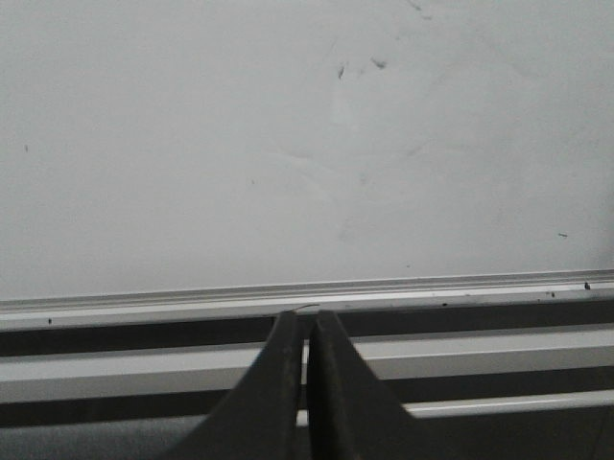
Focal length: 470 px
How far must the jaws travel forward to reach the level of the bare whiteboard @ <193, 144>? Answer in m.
Along where the gripper points, the separation between its tips and the bare whiteboard @ <193, 144> is 0.123 meters.

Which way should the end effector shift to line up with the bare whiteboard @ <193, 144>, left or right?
Relative to the end effector, the bare whiteboard @ <193, 144> falls on the left.

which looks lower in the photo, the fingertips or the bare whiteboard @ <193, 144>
The fingertips are lower in the photo.

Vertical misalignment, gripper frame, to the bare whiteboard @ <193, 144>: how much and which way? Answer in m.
Aligning the fingers with the bare whiteboard @ <193, 144>, as seen in the wrist camera, takes a vertical move of 0.023 meters up.

